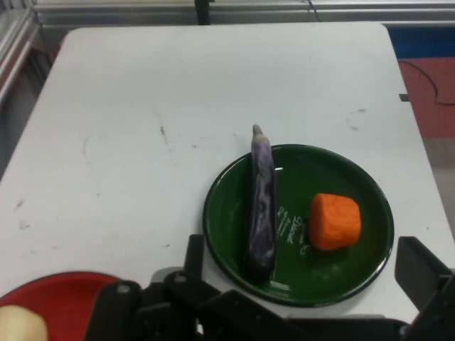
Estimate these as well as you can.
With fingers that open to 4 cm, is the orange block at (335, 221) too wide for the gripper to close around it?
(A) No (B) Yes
B
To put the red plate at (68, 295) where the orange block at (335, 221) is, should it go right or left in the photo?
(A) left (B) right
B
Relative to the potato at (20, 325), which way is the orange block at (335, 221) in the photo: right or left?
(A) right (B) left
A
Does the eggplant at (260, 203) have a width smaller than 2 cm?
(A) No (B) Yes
A
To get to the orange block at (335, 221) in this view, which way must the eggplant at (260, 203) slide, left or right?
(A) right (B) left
A
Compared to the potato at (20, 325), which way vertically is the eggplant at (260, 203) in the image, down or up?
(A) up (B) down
A
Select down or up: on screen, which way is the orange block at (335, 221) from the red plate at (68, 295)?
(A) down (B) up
B
